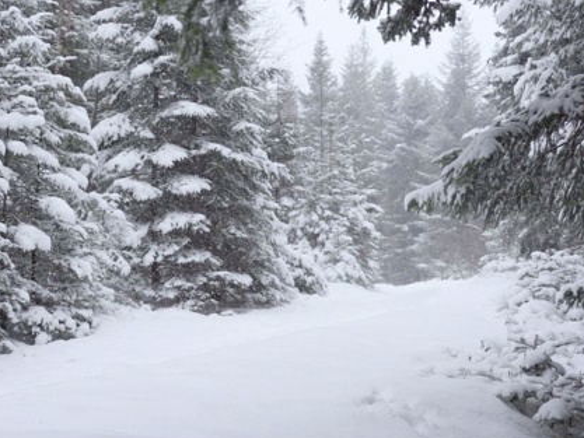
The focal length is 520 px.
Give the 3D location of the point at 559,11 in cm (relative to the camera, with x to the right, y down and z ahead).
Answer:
(518, -403, 1049)

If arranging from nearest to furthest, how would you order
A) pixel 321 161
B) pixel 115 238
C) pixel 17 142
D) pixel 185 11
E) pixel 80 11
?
pixel 185 11 → pixel 17 142 → pixel 115 238 → pixel 80 11 → pixel 321 161

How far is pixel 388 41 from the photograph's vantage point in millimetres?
4473

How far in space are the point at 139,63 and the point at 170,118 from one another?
1.68m

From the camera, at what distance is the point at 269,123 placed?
2063 centimetres

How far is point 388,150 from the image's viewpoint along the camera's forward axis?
45.5 m

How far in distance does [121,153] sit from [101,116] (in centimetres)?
516

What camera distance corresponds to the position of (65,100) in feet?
35.1

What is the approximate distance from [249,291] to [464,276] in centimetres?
2732

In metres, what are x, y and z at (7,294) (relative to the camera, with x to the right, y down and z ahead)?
(-5.35, 1.42, 9.38)

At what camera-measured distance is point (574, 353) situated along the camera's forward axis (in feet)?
23.0

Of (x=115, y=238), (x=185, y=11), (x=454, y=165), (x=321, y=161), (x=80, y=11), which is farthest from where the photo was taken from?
(x=321, y=161)

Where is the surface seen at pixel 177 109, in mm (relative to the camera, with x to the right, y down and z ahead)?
(-2842, -2690, 12640)

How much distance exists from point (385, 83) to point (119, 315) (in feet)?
149

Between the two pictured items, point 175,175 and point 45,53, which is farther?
point 175,175

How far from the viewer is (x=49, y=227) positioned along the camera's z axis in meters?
10.4

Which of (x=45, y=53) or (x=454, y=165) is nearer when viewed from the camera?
(x=454, y=165)

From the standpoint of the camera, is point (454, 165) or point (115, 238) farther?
point (115, 238)

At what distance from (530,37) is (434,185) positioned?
946 centimetres

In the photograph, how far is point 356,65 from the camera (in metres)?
53.1

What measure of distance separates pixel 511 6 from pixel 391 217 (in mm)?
32435

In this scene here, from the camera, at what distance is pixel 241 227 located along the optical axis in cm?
1377

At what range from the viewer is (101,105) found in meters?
14.7
